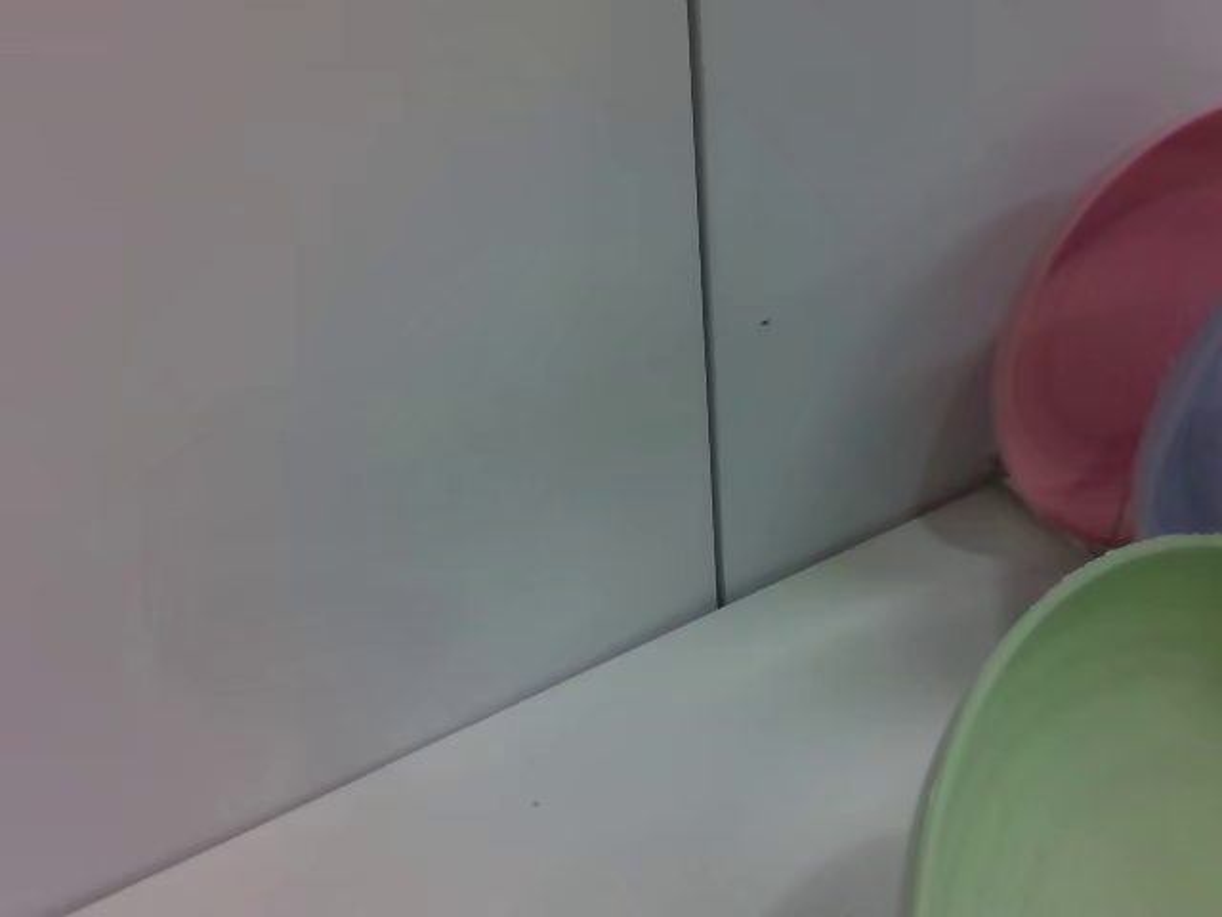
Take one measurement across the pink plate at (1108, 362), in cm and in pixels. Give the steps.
True size ≈ 16.6 cm
Edges: (1038, 511), (1189, 123)
Size in the image = √((1189 - 1038)² + (511 - 123)²) = 416 px
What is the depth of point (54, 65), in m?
0.297
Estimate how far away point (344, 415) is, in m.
0.388
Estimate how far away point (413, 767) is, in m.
0.475
